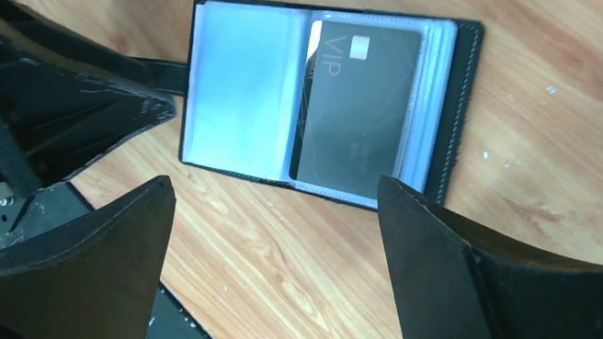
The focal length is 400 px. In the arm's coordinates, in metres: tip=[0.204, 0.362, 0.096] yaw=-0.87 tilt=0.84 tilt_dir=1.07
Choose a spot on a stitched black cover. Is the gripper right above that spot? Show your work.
Stitched black cover: at (469, 28)
Where the gripper would land: (312, 160)
Error right in the image ≈ 0.074 m
Error up in the image ≈ 0.066 m
Image right, in the arm's axes = (cos(yaw), sin(yaw)) = (cos(-0.87), sin(-0.87)) = (0.645, -0.764)
Image up, in the arm's axes = (-sin(yaw), cos(yaw)) = (0.764, 0.645)
Move = error right × image right + error up × image up = 0.074 × (0.645, -0.764) + 0.066 × (0.764, 0.645) = (0.098, -0.014) m
Goal = tip + move = (0.204, 0.362) + (0.098, -0.014) = (0.302, 0.348) m
Distance to move = √(0.098² + (-0.014)²) = 0.099 m
Lined up (within 0.02 m)? 0.099 ≥ 0.02, so no
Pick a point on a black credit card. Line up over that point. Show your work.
Black credit card: at (360, 66)
Where the gripper would land: (312, 160)
Error right in the image ≈ 0.025 m
Error up in the image ≈ 0.048 m
Image right, in the arm's axes = (cos(yaw), sin(yaw)) = (cos(-0.87), sin(-0.87)) = (0.645, -0.764)
Image up, in the arm's axes = (-sin(yaw), cos(yaw)) = (0.764, 0.645)
Move = error right × image right + error up × image up = 0.025 × (0.645, -0.764) + 0.048 × (0.764, 0.645) = (0.053, 0.012) m
Goal = tip + move = (0.204, 0.362) + (0.053, 0.012) = (0.257, 0.374) m
Distance to move = √(0.053² + 0.012²) = 0.054 m
Lined up before the move (within 0.02 m)? 0.054 ≥ 0.02, so no
